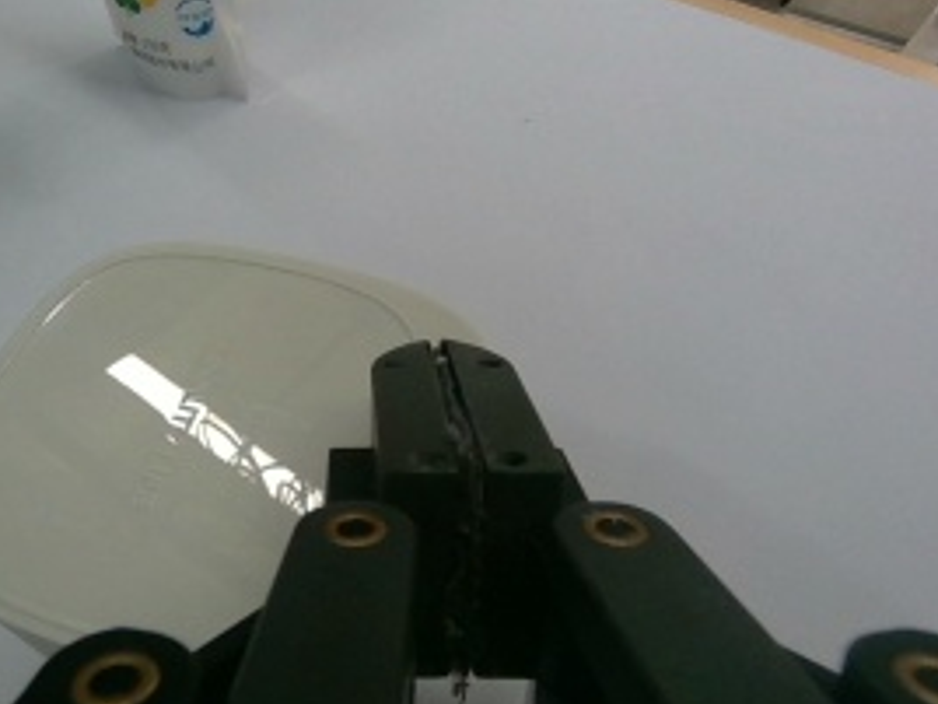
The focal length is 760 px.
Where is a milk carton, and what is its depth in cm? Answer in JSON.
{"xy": [162, 8], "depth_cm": 33.2}
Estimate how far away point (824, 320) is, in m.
0.266
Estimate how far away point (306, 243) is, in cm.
30.3
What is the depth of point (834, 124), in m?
0.328
